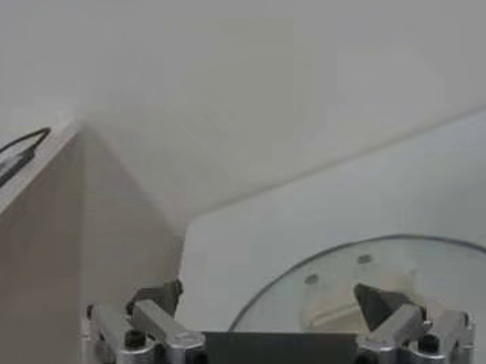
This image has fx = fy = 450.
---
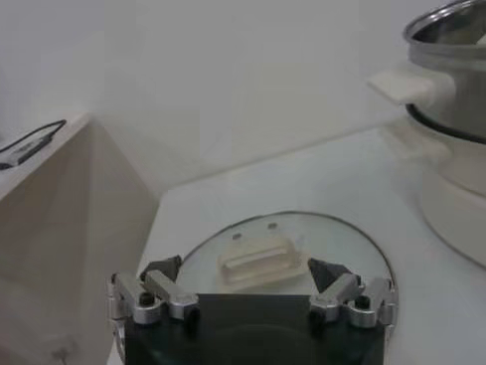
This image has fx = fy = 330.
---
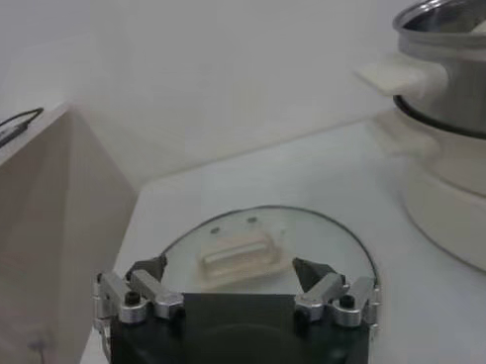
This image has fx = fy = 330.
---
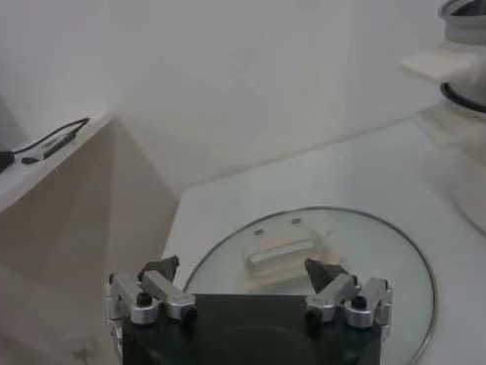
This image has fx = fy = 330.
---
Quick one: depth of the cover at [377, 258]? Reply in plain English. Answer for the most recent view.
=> 37.5 cm, roughly.
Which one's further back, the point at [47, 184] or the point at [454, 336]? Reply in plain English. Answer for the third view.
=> I think the point at [47, 184].
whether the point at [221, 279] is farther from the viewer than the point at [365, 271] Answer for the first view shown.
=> yes
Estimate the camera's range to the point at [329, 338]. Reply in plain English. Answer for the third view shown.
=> Approximately 13.5 cm.
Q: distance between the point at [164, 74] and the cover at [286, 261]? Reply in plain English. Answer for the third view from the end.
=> It comes to 41.6 cm.
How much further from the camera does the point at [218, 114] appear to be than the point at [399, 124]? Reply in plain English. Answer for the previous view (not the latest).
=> The point at [218, 114] is 29.5 cm farther back.
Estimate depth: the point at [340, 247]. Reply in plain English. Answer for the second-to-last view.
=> It's 39.8 cm away.
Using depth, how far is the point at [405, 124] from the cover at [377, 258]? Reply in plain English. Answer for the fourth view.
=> I get 34.2 cm.
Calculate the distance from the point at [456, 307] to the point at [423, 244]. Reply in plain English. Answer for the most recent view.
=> My estimate is 8.4 cm.
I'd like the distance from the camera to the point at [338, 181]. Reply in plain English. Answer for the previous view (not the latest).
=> About 51.0 cm.
